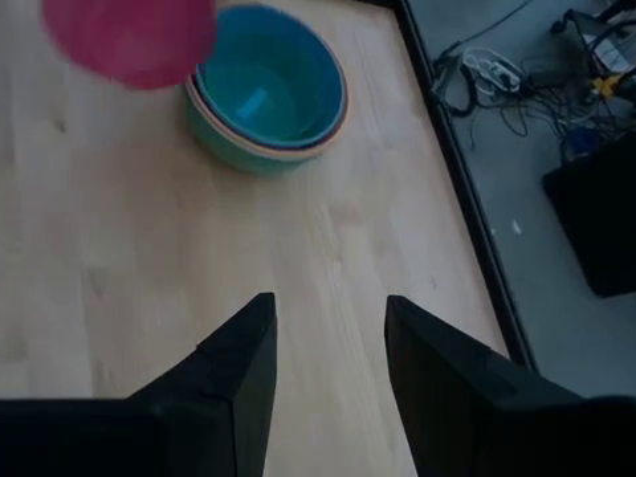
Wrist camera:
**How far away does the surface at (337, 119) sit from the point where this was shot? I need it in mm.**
About 430 millimeters

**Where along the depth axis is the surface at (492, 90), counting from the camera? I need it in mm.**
About 2169 millimeters

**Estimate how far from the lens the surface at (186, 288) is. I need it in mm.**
About 387 millimeters

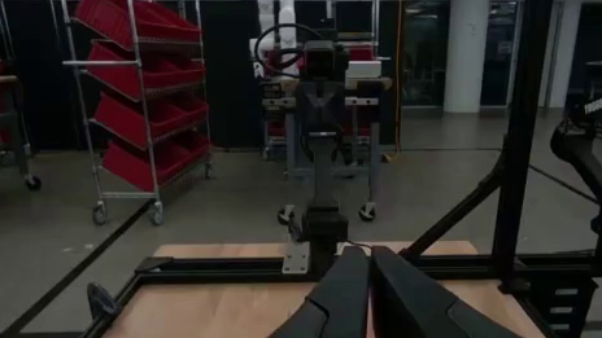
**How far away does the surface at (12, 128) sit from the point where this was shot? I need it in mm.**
About 3652 millimeters

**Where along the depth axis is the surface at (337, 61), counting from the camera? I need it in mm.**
About 640 millimeters

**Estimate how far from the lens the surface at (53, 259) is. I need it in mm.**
About 2581 millimeters

